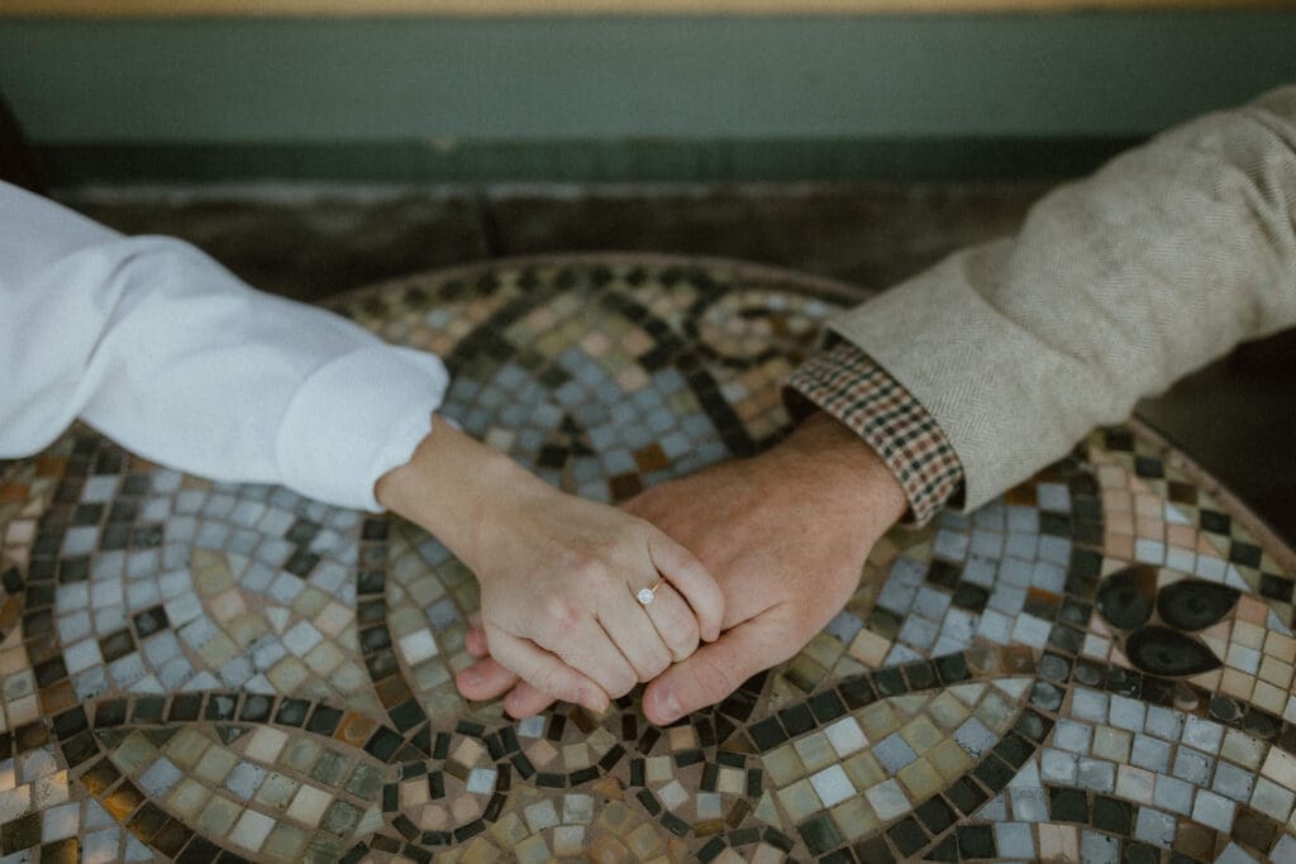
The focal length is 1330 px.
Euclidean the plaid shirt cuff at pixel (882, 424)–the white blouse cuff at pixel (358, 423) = 24 cm
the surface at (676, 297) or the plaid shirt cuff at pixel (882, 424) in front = the plaid shirt cuff at pixel (882, 424)
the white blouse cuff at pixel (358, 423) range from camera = 60 cm
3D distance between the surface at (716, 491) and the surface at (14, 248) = 33 cm
